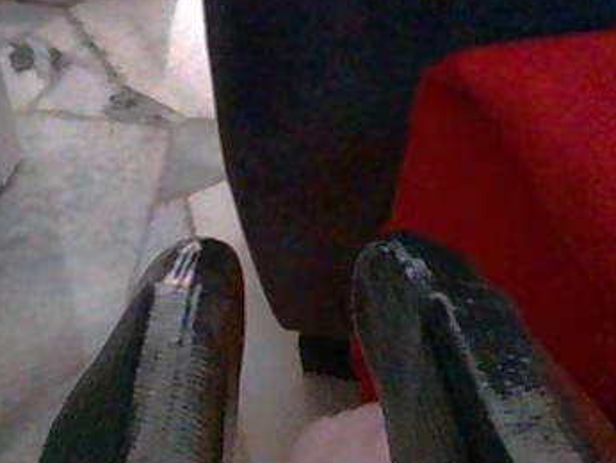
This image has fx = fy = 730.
Q: Estimate depth: point (301, 396). Round it.
A: 59 cm
Q: Please tell me the depth of point (520, 70) as seen from the camera. Round it.
A: 19 cm
Q: how far apart point (259, 268) and point (285, 123)
Round it.
A: 14 cm
